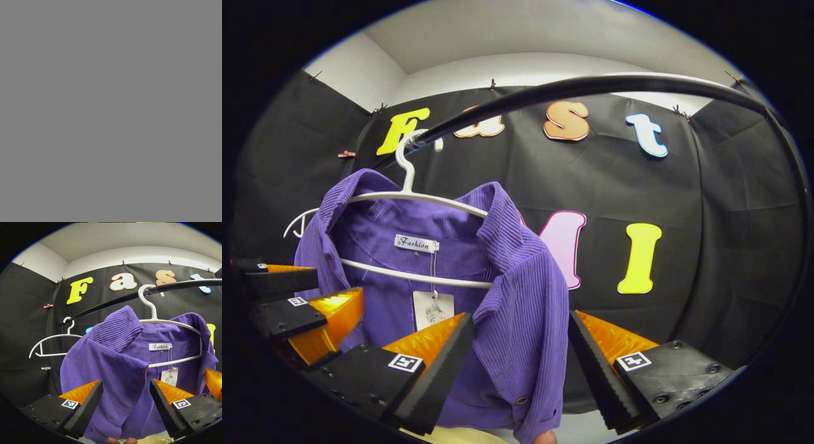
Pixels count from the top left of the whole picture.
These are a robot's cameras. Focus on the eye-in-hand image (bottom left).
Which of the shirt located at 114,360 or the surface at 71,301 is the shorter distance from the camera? The shirt located at 114,360.
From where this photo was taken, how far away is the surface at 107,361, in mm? 143 mm.
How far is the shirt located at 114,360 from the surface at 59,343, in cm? 90.8 cm.
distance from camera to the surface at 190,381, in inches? 6.1 in.
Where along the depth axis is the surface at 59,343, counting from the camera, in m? 0.875 m.
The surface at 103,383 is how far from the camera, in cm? 14.8 cm.
